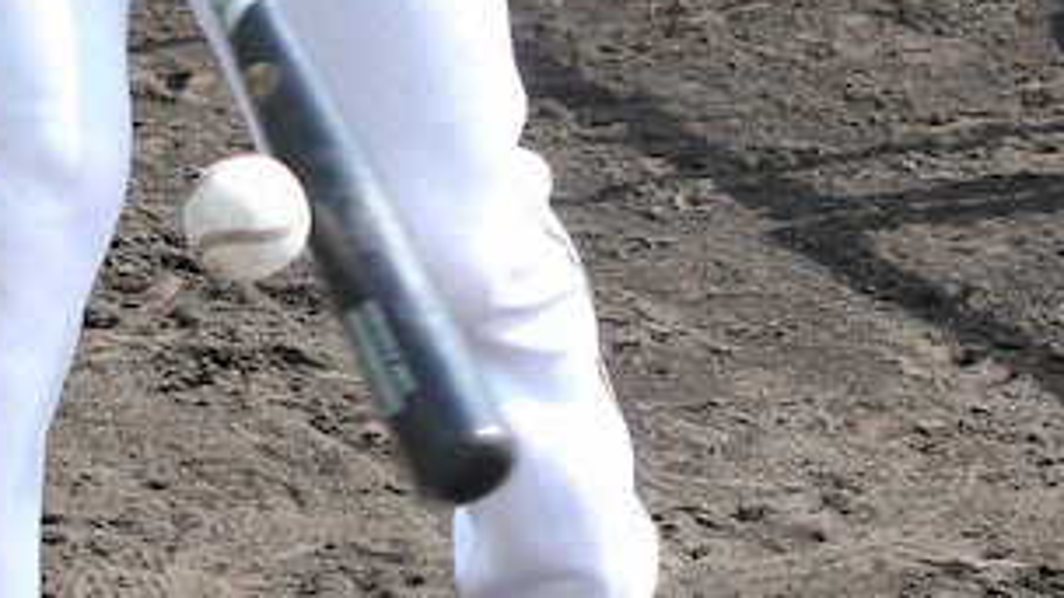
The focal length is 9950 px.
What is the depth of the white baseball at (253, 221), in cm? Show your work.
Edge pixels: (245, 152), (245, 290)
Physical span ≈ 9.9 cm
Apparent span = 290 − 152 = 138 px
Depth = focal length × physical span ÷ apparent span = 9950 × 9.9 ÷ 138 = 713.8 cm
